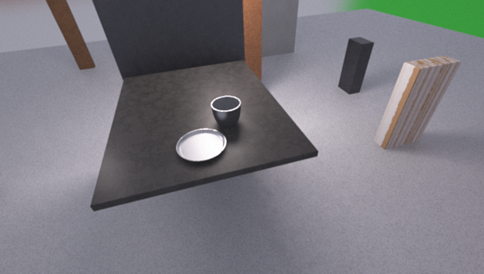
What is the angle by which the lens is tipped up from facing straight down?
52 deg
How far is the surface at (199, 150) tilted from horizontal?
0 deg
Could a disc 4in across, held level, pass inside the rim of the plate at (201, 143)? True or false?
true
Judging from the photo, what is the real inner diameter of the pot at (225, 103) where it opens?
5in
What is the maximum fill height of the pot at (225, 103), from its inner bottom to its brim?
3in
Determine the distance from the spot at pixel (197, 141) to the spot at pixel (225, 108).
9in
